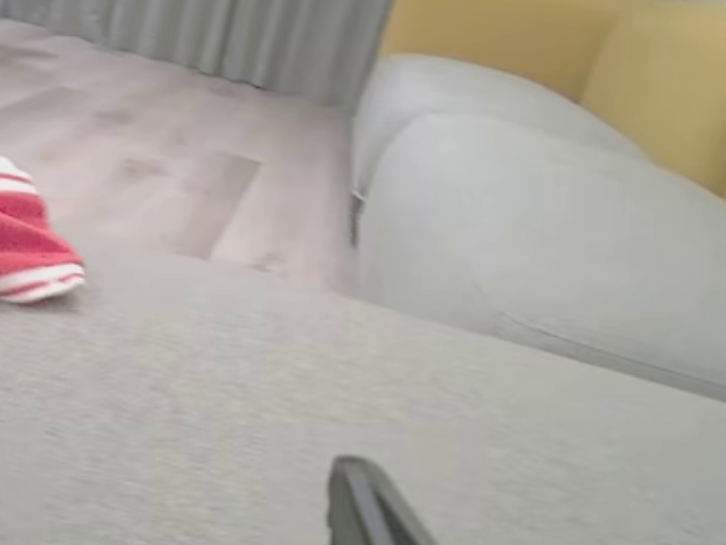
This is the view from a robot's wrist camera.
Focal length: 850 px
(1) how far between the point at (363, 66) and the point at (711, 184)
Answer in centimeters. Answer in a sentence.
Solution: The real-world distance between the point at (363, 66) and the point at (711, 184) is approximately 222 cm.
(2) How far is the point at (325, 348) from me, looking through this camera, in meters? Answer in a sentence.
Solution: The point at (325, 348) lies at roughly 0.42 m from the camera.
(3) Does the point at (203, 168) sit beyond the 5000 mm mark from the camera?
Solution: no
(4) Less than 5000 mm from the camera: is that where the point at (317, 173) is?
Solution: yes
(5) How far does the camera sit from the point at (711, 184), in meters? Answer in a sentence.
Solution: Along the camera's viewing axis, the point at (711, 184) is 1.87 m out.
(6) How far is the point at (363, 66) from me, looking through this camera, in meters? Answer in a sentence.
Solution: From the viewpoint of this photo, the point at (363, 66) is 3.87 m away.
